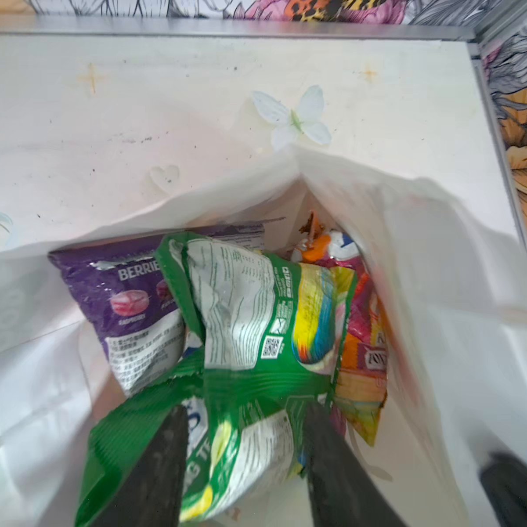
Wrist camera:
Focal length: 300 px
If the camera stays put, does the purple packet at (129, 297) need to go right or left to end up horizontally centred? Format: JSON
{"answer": "right"}

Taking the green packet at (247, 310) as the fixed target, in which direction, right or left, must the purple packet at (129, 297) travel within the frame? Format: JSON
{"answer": "right"}

